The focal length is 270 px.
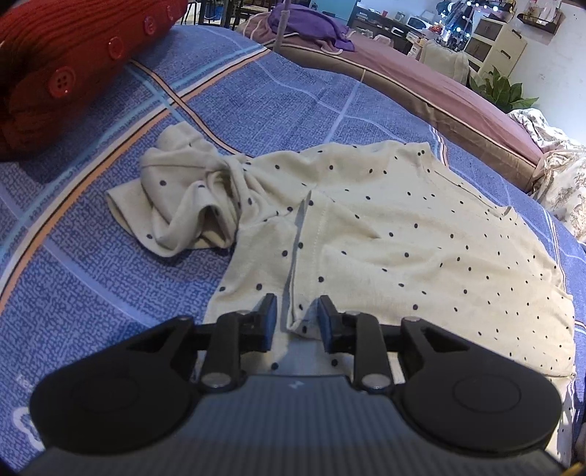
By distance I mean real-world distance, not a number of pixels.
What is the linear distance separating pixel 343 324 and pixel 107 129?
202 millimetres

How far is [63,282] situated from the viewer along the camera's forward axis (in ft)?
0.374

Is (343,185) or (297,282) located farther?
(343,185)

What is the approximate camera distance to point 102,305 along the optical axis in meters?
0.125

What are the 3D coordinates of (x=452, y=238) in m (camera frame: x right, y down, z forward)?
(0.152, 0.001, 0.234)

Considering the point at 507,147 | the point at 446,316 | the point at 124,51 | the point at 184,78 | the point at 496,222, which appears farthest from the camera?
the point at 507,147

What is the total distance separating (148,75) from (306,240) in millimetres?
203

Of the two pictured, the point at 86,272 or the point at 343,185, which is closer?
the point at 86,272

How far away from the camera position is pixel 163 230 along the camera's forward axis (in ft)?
0.494

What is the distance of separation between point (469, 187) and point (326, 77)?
25.7 cm

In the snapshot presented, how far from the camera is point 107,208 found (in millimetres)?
148

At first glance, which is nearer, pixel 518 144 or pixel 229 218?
pixel 229 218

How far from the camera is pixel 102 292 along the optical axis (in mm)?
128

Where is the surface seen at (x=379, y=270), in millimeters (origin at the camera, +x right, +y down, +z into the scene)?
(58, 23, 180)

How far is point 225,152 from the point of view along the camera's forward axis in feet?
0.748

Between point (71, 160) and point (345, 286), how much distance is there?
20.1 cm

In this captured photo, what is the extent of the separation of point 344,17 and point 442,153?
4633mm

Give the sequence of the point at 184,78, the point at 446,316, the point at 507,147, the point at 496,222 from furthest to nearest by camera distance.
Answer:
1. the point at 507,147
2. the point at 496,222
3. the point at 184,78
4. the point at 446,316

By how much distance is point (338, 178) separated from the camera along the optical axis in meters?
0.236

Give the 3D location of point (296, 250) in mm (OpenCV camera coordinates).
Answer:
(0, 8, 166)

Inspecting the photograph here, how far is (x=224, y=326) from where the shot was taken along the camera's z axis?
87 millimetres

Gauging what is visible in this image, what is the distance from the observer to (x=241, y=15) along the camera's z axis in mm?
2388

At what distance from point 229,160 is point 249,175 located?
0.018m
